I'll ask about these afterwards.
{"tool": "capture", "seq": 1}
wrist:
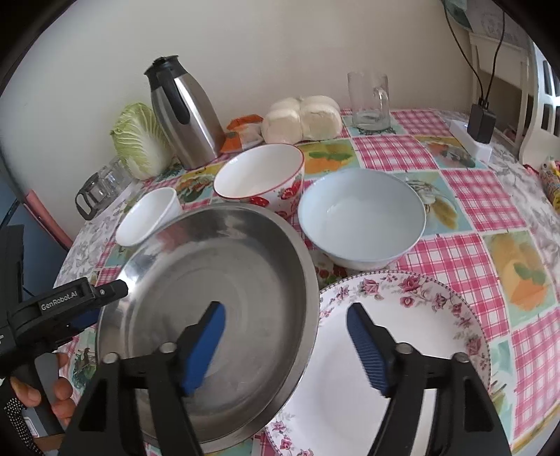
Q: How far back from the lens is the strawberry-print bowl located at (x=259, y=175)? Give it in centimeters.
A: ~27.8 cm.
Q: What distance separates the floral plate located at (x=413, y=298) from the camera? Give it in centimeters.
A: ~15.4 cm.
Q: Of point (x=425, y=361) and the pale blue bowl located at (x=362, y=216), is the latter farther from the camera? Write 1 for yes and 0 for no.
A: 1
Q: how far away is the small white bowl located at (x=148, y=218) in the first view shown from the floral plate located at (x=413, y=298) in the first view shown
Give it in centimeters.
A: ~37.7 cm.
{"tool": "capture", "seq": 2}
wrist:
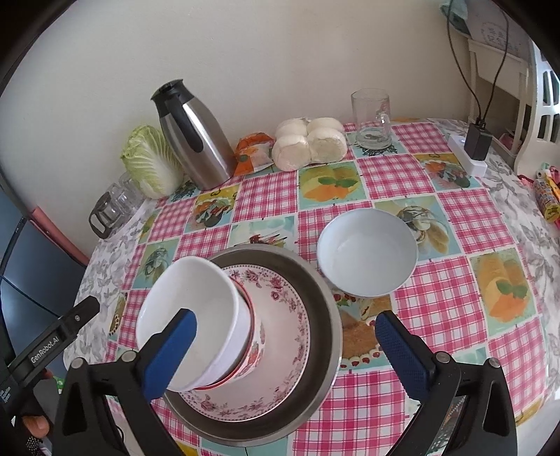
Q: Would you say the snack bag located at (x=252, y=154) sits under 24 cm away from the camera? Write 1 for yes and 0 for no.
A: 0
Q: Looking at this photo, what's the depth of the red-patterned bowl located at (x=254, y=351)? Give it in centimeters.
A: ~16.4 cm.
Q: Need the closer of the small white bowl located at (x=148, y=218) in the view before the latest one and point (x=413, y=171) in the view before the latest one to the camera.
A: Point (x=413, y=171) in the view before the latest one.
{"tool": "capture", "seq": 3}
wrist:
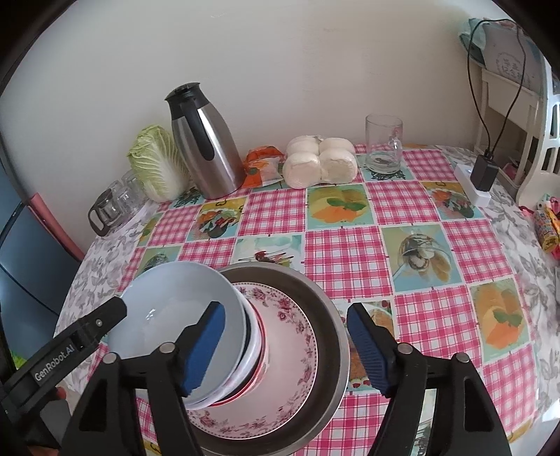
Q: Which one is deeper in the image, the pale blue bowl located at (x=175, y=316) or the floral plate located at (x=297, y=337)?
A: The floral plate.
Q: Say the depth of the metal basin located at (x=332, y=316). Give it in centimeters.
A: ~19.8 cm.
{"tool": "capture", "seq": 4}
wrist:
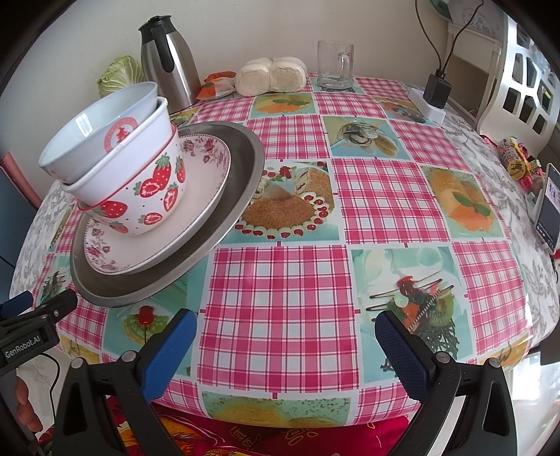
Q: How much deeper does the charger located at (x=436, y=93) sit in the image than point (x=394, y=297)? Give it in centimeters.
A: ~9.9 cm.
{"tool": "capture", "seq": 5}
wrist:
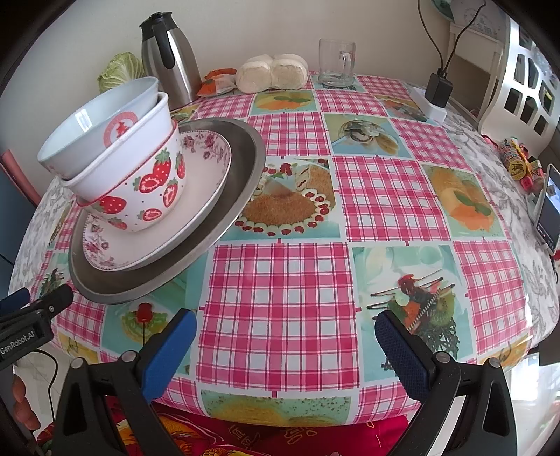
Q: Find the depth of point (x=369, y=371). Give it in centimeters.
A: ~13.1 cm.
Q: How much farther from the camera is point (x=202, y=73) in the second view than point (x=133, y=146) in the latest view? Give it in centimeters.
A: 29.1 cm.
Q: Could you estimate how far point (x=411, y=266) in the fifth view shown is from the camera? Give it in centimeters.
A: ~17.0 cm.
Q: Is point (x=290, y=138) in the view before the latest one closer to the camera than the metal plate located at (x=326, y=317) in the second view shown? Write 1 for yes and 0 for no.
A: 0
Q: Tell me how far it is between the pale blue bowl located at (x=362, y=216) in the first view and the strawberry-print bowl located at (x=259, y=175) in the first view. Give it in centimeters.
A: ~15.0 cm.
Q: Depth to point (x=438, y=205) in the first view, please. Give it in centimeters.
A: ~21.7 cm.
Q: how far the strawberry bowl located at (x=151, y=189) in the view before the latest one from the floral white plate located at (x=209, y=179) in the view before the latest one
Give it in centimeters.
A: ~7.1 cm.
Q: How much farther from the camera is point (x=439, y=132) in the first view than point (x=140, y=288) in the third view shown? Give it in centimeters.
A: 16.3 cm.
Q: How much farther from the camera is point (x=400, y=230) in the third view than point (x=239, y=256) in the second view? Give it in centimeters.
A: 4.5 cm.
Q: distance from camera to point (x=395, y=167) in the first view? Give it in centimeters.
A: ~27.2 cm.
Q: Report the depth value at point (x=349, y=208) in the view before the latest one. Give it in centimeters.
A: ~20.9 cm.
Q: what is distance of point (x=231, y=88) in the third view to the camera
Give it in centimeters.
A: ~43.4 cm.
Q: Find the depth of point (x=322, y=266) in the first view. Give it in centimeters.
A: ~21.2 cm.
